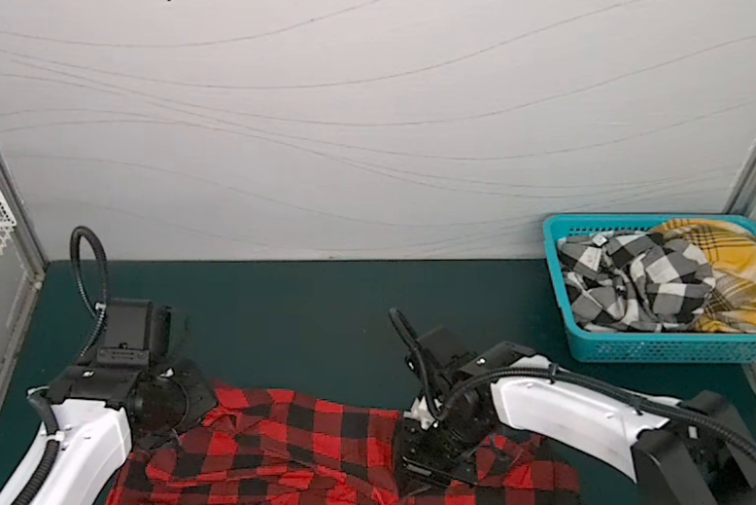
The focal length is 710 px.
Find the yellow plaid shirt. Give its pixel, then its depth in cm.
(747, 293), 105.3 cm
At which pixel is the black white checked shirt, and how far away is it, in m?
(618, 280), 1.116 m
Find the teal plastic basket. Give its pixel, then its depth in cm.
(670, 289), 106.1 cm
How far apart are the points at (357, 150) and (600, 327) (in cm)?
46.7
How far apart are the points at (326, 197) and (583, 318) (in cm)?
44.9
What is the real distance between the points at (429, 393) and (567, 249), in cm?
49.0
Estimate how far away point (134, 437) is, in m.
0.617
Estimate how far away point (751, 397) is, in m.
1.076
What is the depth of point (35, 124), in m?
1.066
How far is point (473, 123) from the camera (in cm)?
106.9
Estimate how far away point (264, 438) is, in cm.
90.5
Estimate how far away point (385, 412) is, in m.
1.001
